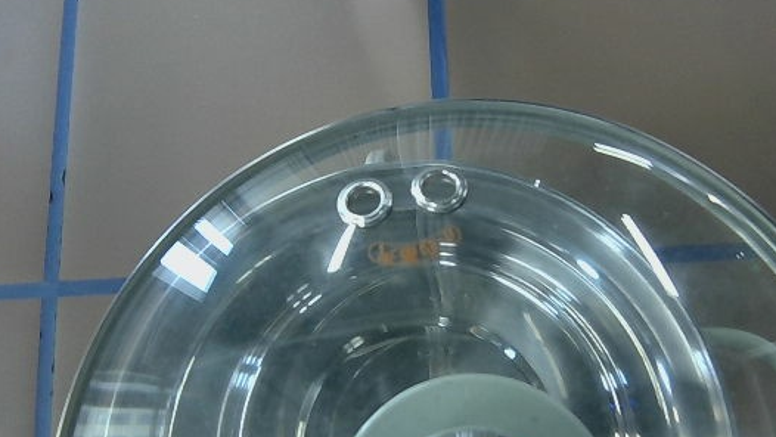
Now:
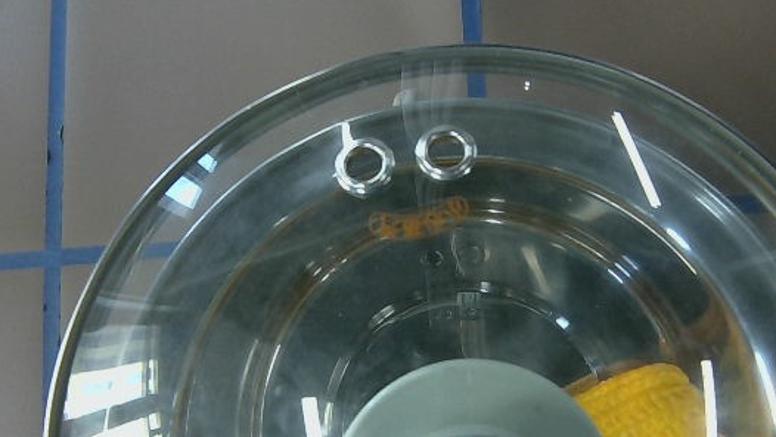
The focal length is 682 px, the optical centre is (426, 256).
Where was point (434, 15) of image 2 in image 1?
[406, 81]
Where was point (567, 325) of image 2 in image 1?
[508, 354]
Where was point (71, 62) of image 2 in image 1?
[76, 112]
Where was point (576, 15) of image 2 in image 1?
[531, 85]
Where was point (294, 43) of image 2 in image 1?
[280, 101]
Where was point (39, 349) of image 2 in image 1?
[33, 373]
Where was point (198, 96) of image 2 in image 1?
[191, 146]
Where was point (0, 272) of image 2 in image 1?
[0, 302]
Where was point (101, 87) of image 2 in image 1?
[102, 136]
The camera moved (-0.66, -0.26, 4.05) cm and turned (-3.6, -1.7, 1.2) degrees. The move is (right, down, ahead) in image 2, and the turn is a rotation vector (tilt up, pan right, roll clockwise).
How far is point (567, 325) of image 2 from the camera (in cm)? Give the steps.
Same point in image 1: (508, 354)
Lens distortion: small
With the camera's turn undone = (508, 354) rotated by (3.6, 1.7, -1.2) degrees = (530, 309)
Disparity in x = 530 − 567 = -37 px
Pixels from centre = 530 − 426 = 104 px
Depth = (focal length × move right − pixels from centre × move ahead) ÷ disparity = (682 × (-0.66) − 104 × 4.05) ÷ (-37) = (-450.12 − 421.2) ÷ (-37) = -871.32 ÷ (-37) = 23.5 cm
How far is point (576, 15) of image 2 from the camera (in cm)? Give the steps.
Same point in image 1: (531, 85)
Lens distortion: small
With the camera's turn undone = (531, 85) rotated by (3.6, 1.7, -1.2) degrees = (550, 35)
Disparity in x = 550 − 576 = -26 px
Pixels from centre = 550 − 426 = 124 px
Depth = (focal length × move right − pixels from centre × move ahead) ÷ disparity = (682 × (-0.66) − 124 × 4.05) ÷ (-26) = (-450.12 − 502.2) ÷ (-26) = -952.32 ÷ (-26) = 36.6 cm
